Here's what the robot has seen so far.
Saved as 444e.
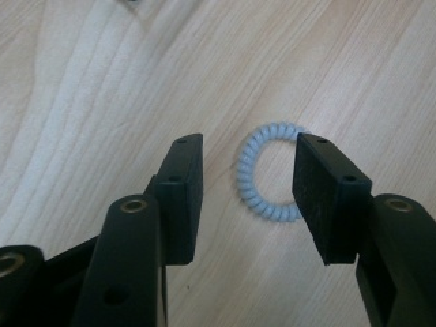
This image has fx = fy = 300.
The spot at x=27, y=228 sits 153 mm from the camera.
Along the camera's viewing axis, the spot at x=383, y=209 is 72 mm out.
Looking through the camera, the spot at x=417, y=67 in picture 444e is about 170 mm away.
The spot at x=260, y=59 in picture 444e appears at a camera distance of 165 mm.
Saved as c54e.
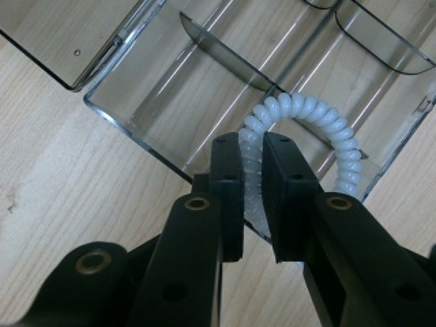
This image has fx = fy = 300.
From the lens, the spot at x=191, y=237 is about 66 mm away.
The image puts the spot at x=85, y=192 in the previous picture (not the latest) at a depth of 155 mm.
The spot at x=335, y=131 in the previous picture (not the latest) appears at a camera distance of 165 mm.
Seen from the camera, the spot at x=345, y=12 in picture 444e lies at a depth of 169 mm.
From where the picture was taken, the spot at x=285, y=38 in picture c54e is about 171 mm away.
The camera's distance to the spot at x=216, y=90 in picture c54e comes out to 171 mm.
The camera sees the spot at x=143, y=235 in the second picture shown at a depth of 172 mm.
